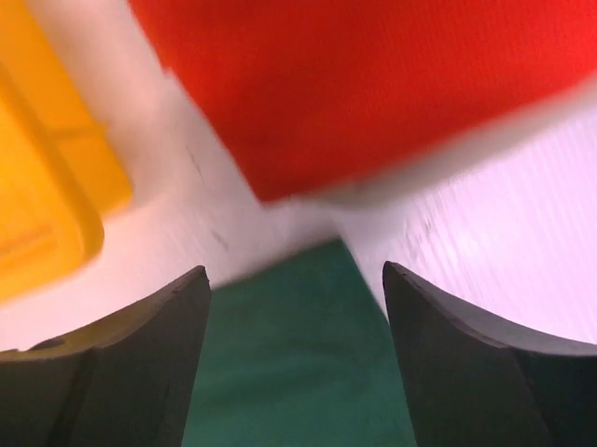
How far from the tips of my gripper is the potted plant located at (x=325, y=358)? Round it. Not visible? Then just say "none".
none
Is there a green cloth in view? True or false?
True
